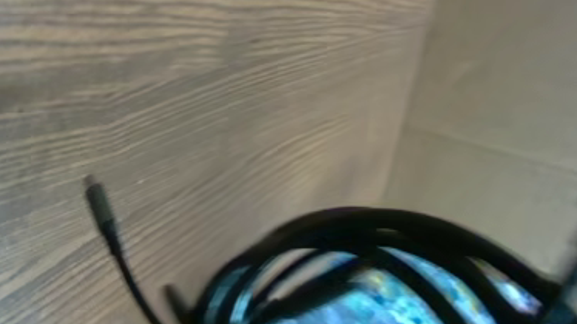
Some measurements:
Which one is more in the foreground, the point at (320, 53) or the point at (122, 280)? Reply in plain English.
The nearer one is the point at (122, 280).

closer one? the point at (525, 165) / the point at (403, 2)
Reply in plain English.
The point at (403, 2) sits closer.

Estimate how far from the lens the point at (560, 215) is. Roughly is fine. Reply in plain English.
The camera is 0.81 m from the point at (560, 215).

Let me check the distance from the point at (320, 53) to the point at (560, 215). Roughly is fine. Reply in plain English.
The distance is about 0.52 m.

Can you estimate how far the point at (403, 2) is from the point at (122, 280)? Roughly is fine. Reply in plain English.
Around 0.52 m, point to point.

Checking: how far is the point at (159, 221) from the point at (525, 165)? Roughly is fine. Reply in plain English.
Around 0.64 m, point to point.

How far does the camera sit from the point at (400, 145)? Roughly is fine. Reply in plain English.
I'd estimate 0.91 m.

